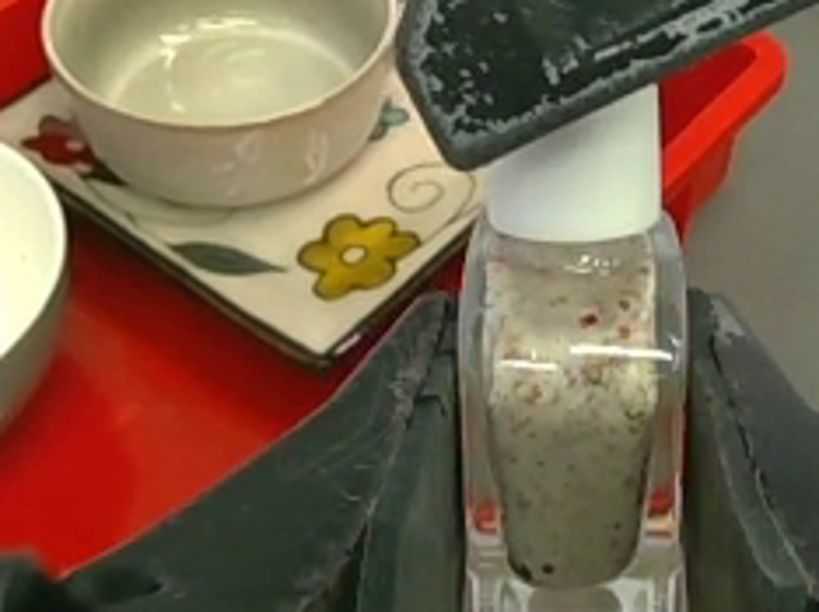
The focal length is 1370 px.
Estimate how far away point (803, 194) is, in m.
0.635
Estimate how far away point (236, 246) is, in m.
0.548
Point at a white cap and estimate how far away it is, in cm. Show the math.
Location: (582, 169)
Edges: (486, 181), (660, 160)
Apparent size = √((660 - 486)² + (181 - 160)²) = 175 px
Actual size ≈ 1.6 cm
Distance = focal length × actual size / apparent size = 1370 × 1.6 / 175 = 12.5 cm
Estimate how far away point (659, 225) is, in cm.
13.1
